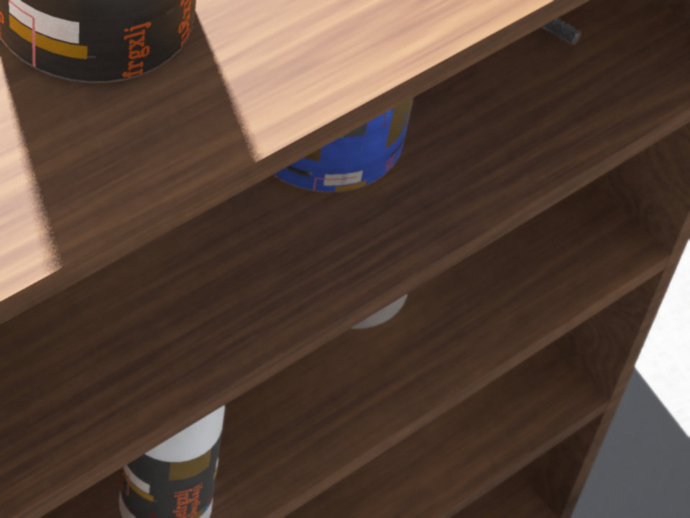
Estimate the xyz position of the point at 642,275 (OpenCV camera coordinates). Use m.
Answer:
(0.160, 0.009, 1.053)

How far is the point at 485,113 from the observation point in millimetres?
909

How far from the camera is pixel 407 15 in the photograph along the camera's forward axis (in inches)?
29.06

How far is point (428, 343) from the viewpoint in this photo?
100.6cm

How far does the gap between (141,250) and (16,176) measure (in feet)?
0.56

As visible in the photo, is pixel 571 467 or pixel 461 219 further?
pixel 571 467

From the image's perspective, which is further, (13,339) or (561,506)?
(561,506)

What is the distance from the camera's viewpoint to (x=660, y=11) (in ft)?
3.16

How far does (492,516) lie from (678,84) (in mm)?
436

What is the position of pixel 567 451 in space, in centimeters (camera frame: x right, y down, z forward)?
(14.1, 12.2, 124.2)

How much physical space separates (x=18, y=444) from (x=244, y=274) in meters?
0.12

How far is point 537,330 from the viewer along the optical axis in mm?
1019

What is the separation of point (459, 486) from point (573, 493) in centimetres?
16.4

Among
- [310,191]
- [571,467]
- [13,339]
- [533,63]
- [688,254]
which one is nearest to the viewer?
[13,339]

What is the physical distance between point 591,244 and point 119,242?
44.6 cm

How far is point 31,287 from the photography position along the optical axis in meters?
0.65

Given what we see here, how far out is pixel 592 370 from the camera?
3.854ft

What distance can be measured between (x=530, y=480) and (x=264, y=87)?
2.107ft

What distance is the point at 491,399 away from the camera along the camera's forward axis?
1.17 m

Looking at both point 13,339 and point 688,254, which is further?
point 688,254

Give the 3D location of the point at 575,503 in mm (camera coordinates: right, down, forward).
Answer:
(151, 160, 1287)

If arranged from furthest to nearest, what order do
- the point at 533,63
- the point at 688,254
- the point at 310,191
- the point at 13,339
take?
the point at 688,254, the point at 533,63, the point at 310,191, the point at 13,339

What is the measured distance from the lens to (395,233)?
2.824ft
